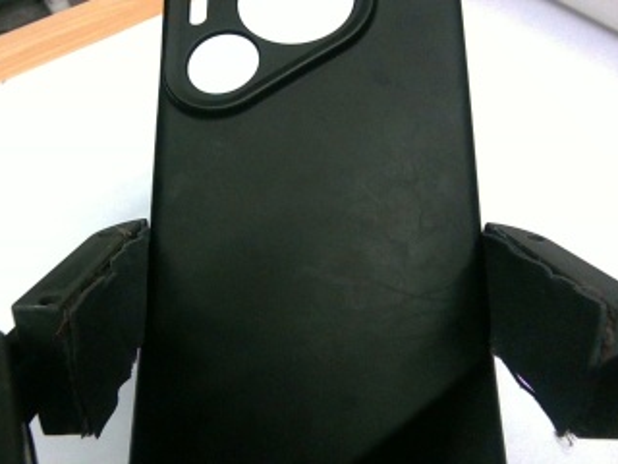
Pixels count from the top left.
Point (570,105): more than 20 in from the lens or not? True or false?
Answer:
false
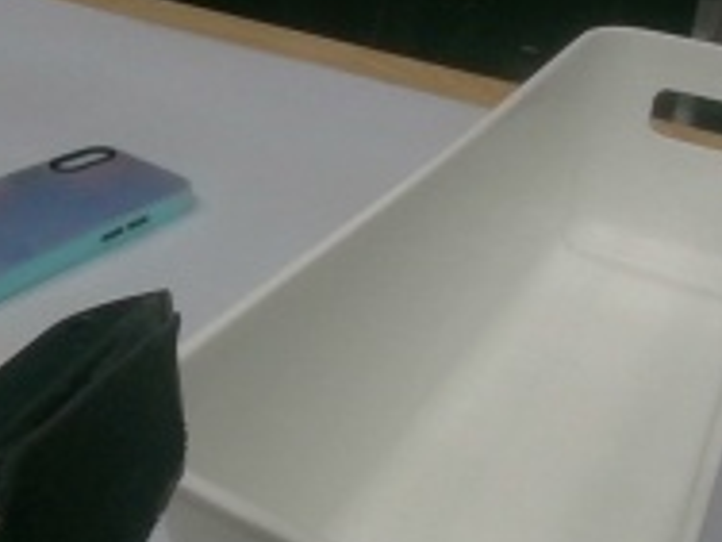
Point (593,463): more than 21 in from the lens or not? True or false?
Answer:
false
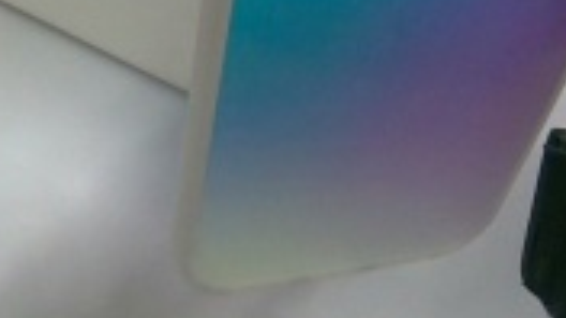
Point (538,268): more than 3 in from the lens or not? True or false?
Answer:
true
